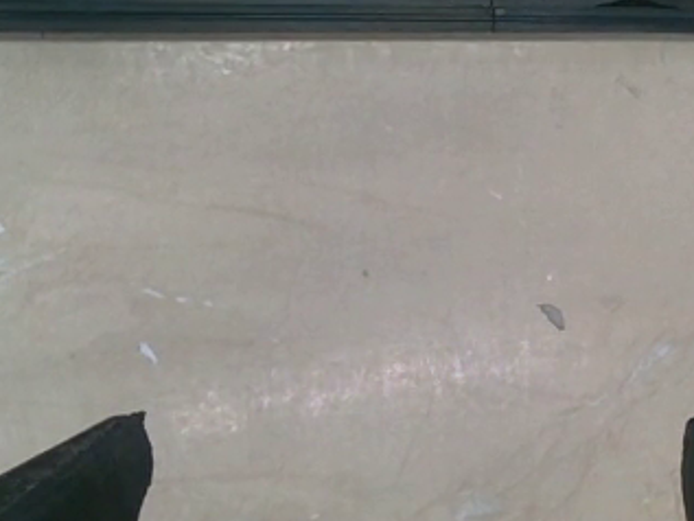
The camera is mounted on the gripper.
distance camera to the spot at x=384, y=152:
32.5 centimetres
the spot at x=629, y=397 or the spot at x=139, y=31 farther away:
The spot at x=629, y=397
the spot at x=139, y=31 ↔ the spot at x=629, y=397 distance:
22.9 centimetres
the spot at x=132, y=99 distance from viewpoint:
30.0 centimetres
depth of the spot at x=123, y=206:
30.4 centimetres
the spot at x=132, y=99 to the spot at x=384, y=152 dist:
8.3 centimetres
